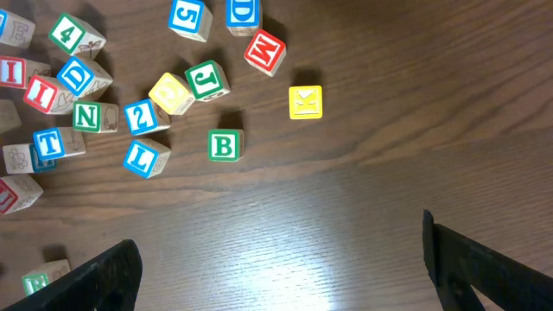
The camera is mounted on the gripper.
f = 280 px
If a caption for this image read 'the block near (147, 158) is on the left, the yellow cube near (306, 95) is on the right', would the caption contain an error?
no
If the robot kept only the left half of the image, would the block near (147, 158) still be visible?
yes
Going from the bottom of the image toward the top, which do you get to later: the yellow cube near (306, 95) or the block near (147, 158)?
the yellow cube
